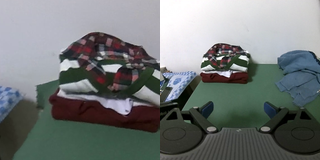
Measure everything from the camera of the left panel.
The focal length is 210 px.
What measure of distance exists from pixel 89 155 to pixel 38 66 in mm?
353

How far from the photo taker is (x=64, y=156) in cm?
36.9

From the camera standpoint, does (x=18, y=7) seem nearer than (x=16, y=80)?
Yes

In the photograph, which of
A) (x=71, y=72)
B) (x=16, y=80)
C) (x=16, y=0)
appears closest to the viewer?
(x=71, y=72)

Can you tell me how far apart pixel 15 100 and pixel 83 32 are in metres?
0.277

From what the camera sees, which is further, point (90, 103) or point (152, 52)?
point (152, 52)

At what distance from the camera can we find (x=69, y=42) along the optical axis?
58.5 cm

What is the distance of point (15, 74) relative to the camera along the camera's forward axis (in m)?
0.657

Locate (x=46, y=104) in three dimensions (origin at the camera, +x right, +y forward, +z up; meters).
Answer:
(-0.087, 0.539, -0.065)

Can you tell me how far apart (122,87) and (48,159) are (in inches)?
7.89

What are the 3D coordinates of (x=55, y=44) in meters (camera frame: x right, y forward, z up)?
(-0.068, 0.592, 0.102)

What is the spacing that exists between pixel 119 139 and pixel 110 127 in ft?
0.130

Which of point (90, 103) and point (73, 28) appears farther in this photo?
point (73, 28)

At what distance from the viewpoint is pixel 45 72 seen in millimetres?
640

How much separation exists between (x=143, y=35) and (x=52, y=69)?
0.289 m

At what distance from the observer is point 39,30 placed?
1.895ft

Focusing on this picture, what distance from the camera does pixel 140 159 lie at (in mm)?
366

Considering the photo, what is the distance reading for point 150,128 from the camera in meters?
0.430

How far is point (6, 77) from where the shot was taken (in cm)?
66.8

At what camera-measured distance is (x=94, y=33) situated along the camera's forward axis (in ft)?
1.628

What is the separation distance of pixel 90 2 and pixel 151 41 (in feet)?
0.626

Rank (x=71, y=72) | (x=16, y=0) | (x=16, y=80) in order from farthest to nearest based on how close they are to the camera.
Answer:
(x=16, y=80), (x=16, y=0), (x=71, y=72)

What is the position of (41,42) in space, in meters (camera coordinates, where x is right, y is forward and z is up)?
(-0.109, 0.594, 0.111)
